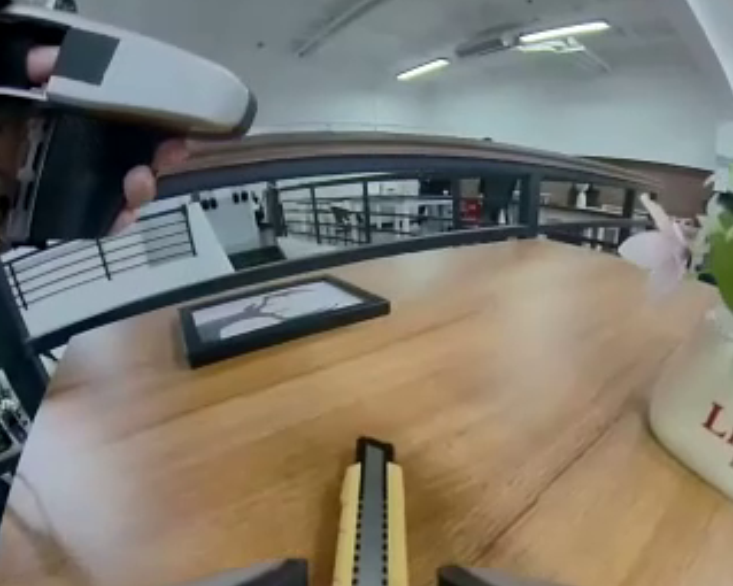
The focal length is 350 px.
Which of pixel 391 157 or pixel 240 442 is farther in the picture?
pixel 391 157

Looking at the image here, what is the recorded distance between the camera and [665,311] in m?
0.38

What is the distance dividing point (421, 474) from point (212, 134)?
0.599 feet

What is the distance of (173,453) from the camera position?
17.6cm

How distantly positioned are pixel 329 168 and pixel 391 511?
643 millimetres

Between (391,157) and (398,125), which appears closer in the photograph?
(391,157)

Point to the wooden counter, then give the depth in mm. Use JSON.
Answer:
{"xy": [543, 410], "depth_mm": 199}

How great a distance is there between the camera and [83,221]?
0.15m

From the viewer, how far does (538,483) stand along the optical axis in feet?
0.47

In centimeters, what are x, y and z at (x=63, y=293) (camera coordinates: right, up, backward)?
(-351.4, 21.7, -338.9)

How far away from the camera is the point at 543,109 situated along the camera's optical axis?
488.4cm

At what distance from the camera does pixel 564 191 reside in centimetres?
253.4

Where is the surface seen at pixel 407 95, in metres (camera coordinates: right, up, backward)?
(0.659, 3.302, -5.706)

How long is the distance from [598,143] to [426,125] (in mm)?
2608

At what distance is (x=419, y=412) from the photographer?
0.20m

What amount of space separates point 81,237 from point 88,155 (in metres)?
0.04

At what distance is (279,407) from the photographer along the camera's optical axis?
0.22 metres

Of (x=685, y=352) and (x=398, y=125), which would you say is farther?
(x=398, y=125)
